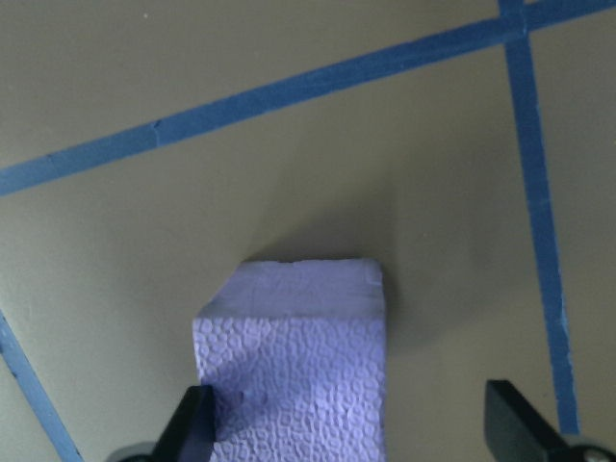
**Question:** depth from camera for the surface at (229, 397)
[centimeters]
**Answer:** 14.1 centimeters

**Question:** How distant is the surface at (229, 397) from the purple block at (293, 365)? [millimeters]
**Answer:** 23 millimeters

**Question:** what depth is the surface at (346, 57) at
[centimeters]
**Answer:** 16.7 centimeters

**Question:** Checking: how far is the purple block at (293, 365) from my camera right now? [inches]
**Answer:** 5.4 inches

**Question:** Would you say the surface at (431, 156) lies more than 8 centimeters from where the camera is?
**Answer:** Yes

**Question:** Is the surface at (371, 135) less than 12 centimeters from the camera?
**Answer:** No

